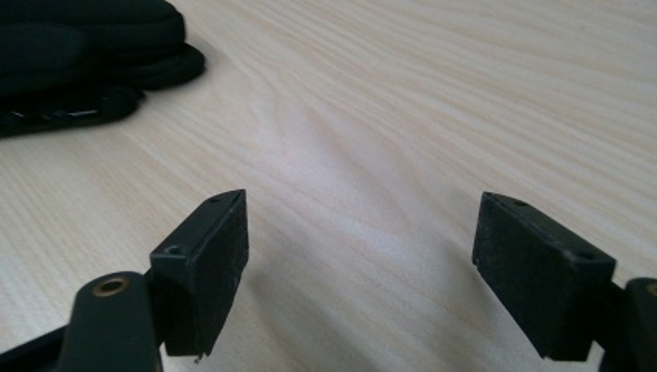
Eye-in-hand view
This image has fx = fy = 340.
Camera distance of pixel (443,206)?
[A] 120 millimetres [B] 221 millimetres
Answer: A
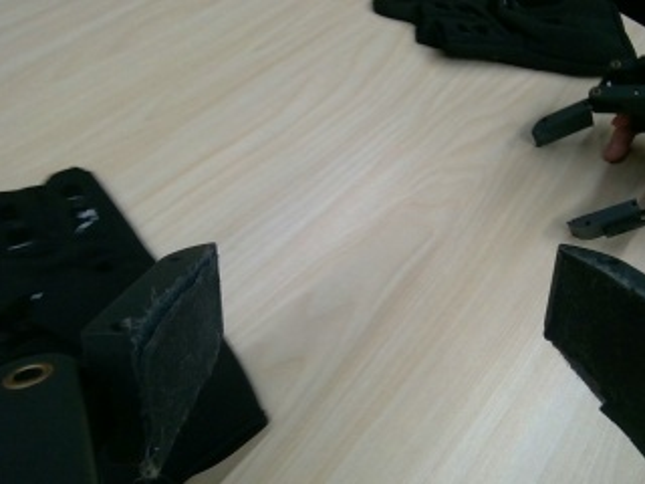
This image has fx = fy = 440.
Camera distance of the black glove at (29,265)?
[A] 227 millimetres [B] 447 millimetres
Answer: A
